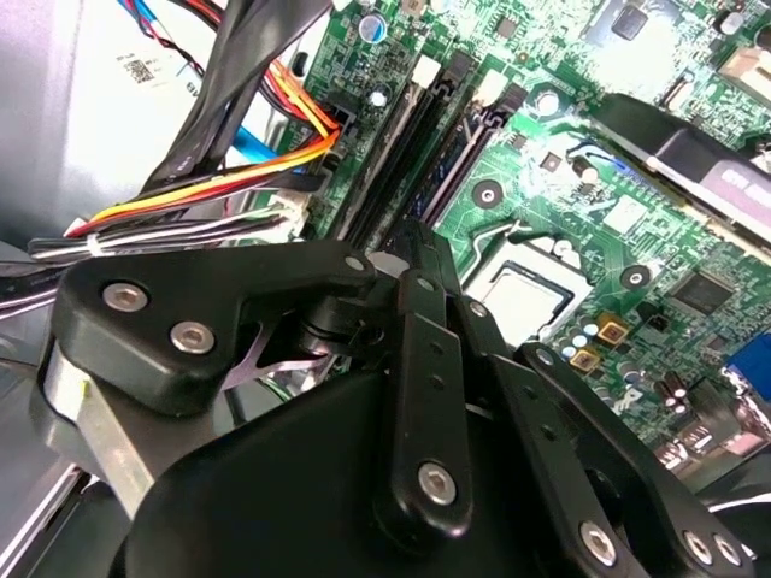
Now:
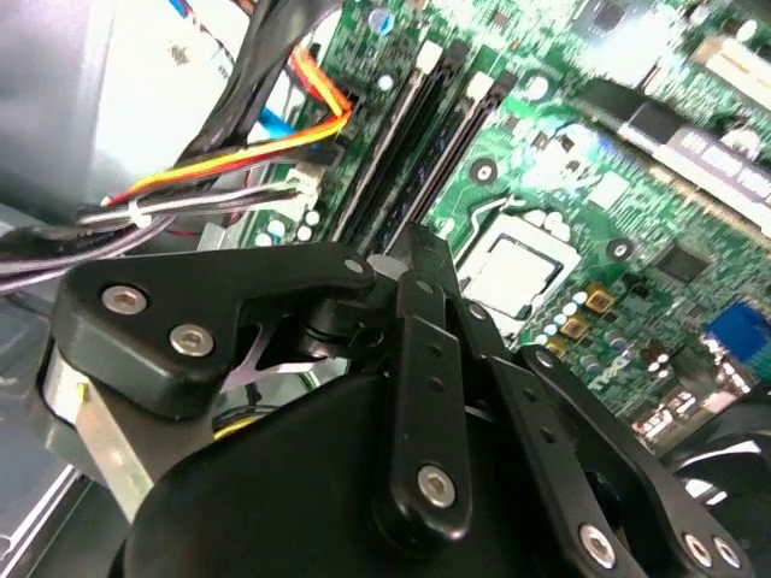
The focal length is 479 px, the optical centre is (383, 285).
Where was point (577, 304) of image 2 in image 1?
[588, 335]
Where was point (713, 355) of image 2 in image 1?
[734, 388]
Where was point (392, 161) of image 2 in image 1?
[386, 184]
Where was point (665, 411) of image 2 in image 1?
[680, 445]
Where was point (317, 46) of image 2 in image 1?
[303, 56]
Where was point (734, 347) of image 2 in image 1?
[757, 381]
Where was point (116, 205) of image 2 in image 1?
[75, 237]
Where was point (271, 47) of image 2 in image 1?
[242, 64]
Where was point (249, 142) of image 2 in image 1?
[225, 168]
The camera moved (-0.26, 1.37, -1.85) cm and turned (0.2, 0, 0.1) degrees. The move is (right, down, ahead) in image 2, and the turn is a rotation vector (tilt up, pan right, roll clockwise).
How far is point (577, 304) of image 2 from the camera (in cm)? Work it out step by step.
Match in image 1: (588, 335)
Lens distortion: small
Corrected for the turn = (588, 335) rotated by (-0.2, 0, -0.1) degrees = (588, 336)
Parallax in y = 336 - 304 = 32 px
Pixels from centre = 336 - 285 = 51 px
Depth = (focal length * move down - pixels from centre * move ahead) / parallax = (479 * 1.37 - 51 * (-1.85)) / 32 = (656.23 - (-94.35)) / 32 = 750.58 / 32 = 23.5 cm
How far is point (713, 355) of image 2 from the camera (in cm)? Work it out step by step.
Match in image 1: (734, 388)
Lens distortion: small
Corrected for the turn = (734, 388) rotated by (-0.2, 0, -0.1) degrees = (734, 389)
Parallax in y = 389 - 355 = 34 px
Pixels from centre = 389 - 285 = 104 px
Depth = (focal length * move down - pixels from centre * move ahead) / parallax = (479 * 1.37 - 104 * (-1.85)) / 34 = (656.23 - (-192.4)) / 34 = 848.63 / 34 = 25.0 cm
